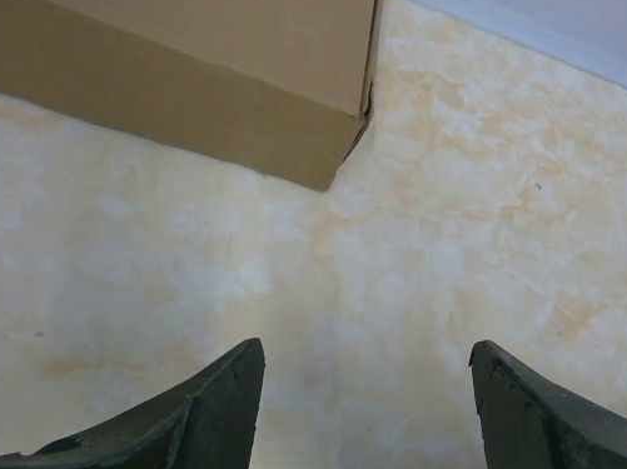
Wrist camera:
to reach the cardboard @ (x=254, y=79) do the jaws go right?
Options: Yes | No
No
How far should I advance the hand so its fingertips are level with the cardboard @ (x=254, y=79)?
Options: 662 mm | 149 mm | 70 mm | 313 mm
149 mm
